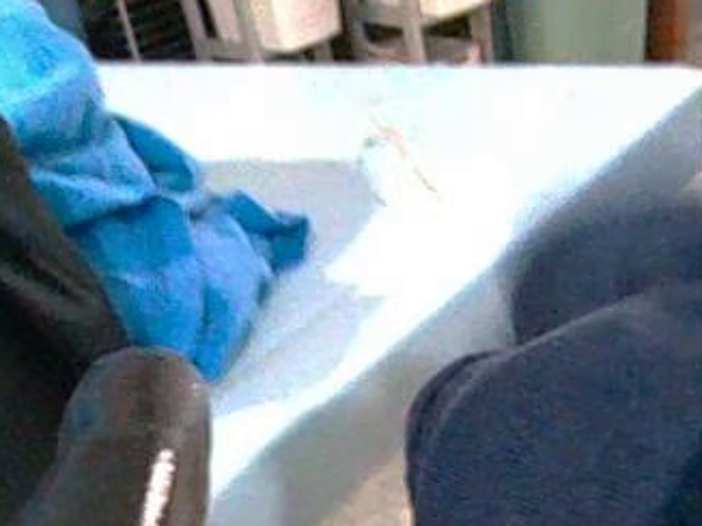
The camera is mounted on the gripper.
From where the picture was taken, the point at (125,283) is about 254 millimetres away.
The point at (431,115) lies at a distance from the point at (360,393) of about 229 millimetres.
From the camera's viewpoint, the closer of the point at (423,143) and the point at (173,380) is the point at (173,380).
The camera's distance to the point at (431,115) comes out to 453 millimetres.
